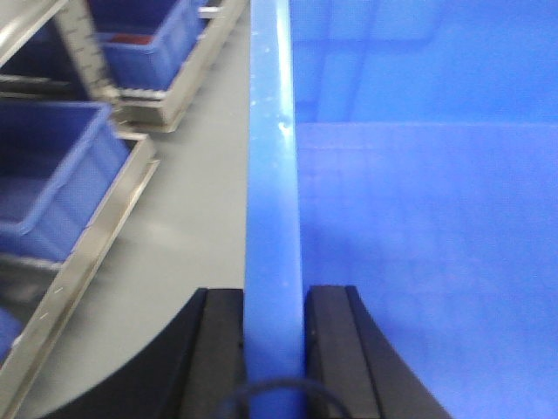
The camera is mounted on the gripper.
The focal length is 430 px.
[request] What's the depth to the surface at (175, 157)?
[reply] 134.2 centimeters.
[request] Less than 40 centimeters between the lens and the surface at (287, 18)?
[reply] Yep.
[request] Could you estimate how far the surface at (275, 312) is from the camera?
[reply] 9.8 centimeters.
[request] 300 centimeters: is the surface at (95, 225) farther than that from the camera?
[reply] Nope.
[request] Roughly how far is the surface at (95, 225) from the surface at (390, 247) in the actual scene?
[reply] 97.7 centimeters.
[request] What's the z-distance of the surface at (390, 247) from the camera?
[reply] 28.8 centimeters.
